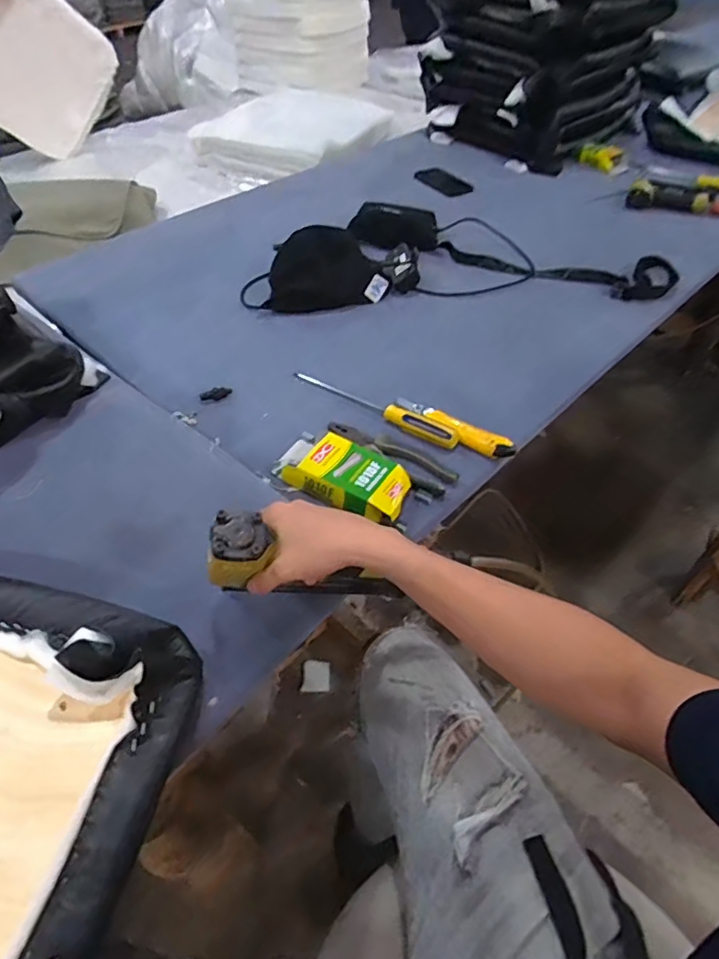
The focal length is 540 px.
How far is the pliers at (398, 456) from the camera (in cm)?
73.9
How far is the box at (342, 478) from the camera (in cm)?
69.8
